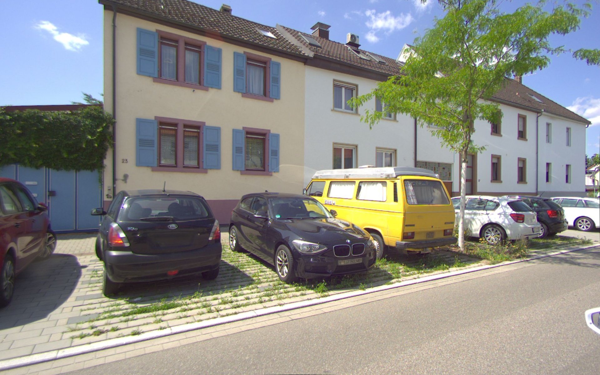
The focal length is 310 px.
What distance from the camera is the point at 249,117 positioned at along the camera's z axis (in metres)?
12.3

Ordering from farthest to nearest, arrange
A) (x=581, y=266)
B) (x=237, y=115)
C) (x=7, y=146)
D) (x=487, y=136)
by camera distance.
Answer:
(x=487, y=136) > (x=237, y=115) > (x=7, y=146) > (x=581, y=266)

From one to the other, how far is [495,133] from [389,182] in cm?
1863

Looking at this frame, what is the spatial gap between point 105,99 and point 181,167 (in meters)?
3.01

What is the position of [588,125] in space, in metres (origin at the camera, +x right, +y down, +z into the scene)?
(27.03, -5.82, 29.04)

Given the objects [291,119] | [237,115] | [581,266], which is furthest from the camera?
[291,119]

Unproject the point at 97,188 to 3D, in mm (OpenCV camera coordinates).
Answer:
(-6454, -43, 9714)

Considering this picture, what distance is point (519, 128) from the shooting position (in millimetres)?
23010

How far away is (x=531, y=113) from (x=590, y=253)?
1990 cm

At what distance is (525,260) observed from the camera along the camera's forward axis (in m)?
7.05

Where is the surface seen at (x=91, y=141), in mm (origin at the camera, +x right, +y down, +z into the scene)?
(-6545, -1444, 9529)

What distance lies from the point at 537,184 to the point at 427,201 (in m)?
22.5

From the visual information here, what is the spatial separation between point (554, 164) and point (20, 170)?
33258 mm

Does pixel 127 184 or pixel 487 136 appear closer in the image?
pixel 127 184

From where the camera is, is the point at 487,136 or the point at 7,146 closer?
the point at 7,146

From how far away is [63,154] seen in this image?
922 centimetres

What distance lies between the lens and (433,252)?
24.6 feet

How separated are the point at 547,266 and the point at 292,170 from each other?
9.15 meters

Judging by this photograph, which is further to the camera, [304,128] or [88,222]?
[304,128]

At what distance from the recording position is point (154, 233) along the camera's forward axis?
14.0ft

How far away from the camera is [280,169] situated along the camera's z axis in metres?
13.0

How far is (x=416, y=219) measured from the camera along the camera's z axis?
6.36m

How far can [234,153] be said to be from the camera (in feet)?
39.2
